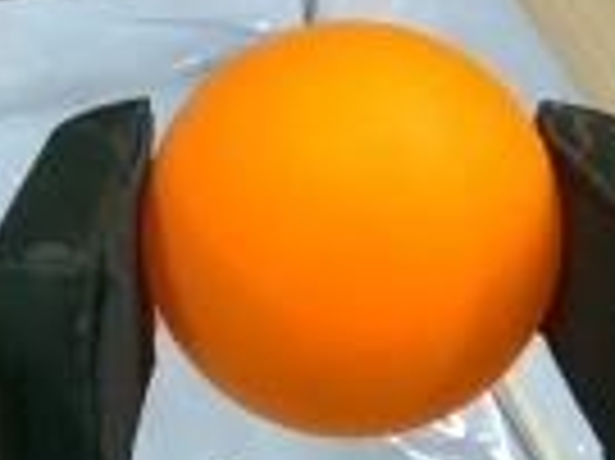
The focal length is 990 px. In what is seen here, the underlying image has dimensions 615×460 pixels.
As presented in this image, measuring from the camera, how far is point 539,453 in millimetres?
351

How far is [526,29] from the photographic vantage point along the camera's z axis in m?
0.45

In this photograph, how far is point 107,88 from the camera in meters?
0.38

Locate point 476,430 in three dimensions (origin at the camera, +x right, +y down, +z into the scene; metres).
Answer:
(0.058, 0.068, 0.353)

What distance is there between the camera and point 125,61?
392mm

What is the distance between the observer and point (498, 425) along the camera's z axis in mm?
356

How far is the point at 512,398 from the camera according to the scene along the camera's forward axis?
0.36 meters

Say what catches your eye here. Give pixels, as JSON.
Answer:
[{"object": "orange ball", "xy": [348, 230]}]

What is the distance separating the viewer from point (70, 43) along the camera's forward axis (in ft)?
1.28

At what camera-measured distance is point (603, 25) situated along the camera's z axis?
1.574ft
